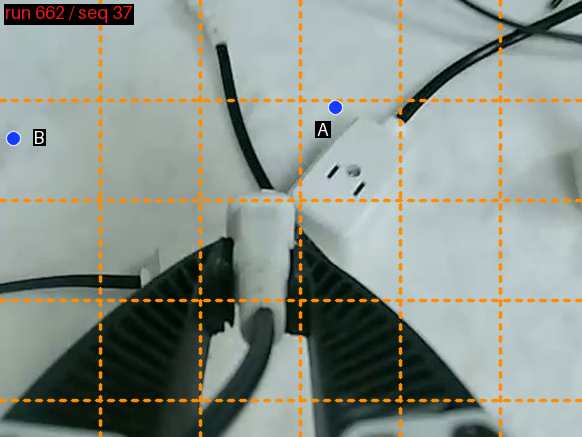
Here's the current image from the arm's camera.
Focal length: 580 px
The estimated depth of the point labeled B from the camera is 0.270 meters.
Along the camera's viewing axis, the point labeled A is 0.264 meters out.
